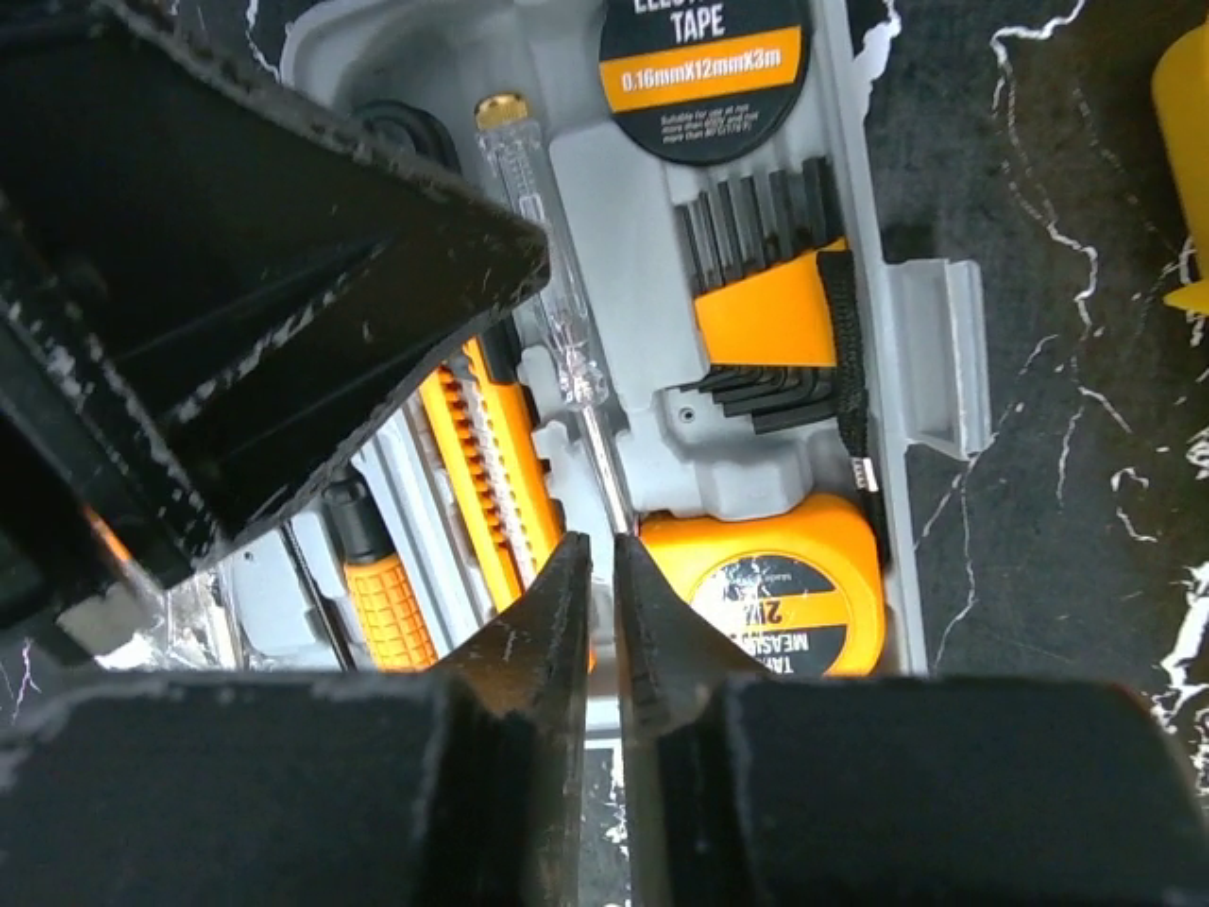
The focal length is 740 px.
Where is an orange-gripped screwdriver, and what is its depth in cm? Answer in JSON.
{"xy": [388, 605], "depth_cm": 21.2}
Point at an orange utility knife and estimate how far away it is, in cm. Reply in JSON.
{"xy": [488, 482], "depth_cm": 19.8}
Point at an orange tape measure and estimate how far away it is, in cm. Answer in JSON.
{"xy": [775, 588], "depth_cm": 18.7}
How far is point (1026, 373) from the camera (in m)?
0.184
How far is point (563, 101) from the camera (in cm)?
18.0
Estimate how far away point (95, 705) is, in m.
0.033
